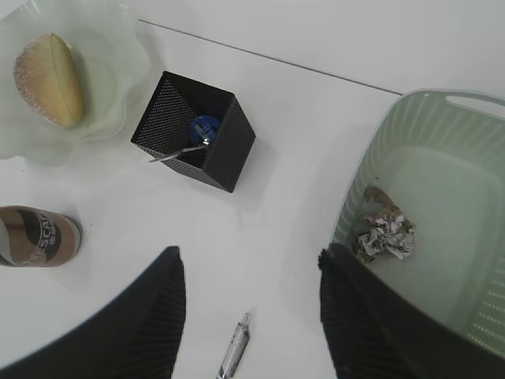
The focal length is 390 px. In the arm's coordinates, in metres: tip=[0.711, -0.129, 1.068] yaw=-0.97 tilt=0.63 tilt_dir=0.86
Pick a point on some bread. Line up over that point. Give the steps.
Bread: pixel (48, 86)
Going straight down, the gripper lands at: (296, 247)
Offset right in the image ≈ -0.271 m
Offset up in the image ≈ 0.180 m
Image right, in the arm's axes = (cos(yaw), sin(yaw)) = (cos(-0.97), sin(-0.97)) = (0.565, -0.825)
Image up, in the arm's axes = (-sin(yaw), cos(yaw)) = (0.825, 0.565)
Move = offset right × image right + offset up × image up = -0.271 × (0.565, -0.825) + 0.180 × (0.825, 0.565) = (-0.005, 0.325) m
New position = tip + move = (0.711, -0.129) + (-0.005, 0.325) = (0.706, 0.196) m
Distance to move = √((-0.005)² + 0.325²) = 0.325 m
Lined up to begin with (within 0.02 m)? 0.325 ≥ 0.02, so no
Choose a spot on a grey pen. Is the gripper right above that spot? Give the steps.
Grey pen: pixel (241, 337)
Going straight down, the gripper lands at: (296, 247)
Offset right in the image ≈ -0.055 m
Offset up in the image ≈ -0.084 m
Image right, in the arm's axes = (cos(yaw), sin(yaw)) = (cos(-0.97), sin(-0.97)) = (0.565, -0.825)
Image up, in the arm's axes = (-sin(yaw), cos(yaw)) = (0.825, 0.565)
Move = offset right × image right + offset up × image up = -0.055 × (0.565, -0.825) + (-0.084) × (0.825, 0.565) = (-0.100, -0.002) m
New position = tip + move = (0.711, -0.129) + (-0.100, -0.002) = (0.611, -0.131) m
Distance to move = √((-0.100)² + (-0.002)²) = 0.100 m
Lined up (within 0.02 m)? 0.100 ≥ 0.02, so no
